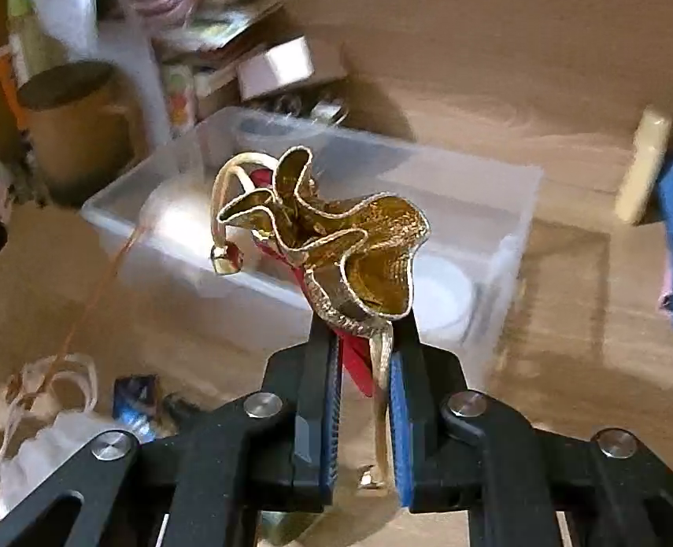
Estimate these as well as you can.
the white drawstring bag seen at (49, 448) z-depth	189 millimeters
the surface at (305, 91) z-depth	398 millimeters
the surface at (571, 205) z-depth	383 millimeters
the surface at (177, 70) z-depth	360 millimeters
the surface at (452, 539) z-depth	199 millimeters
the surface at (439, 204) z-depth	345 millimeters
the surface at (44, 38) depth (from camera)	347 millimeters
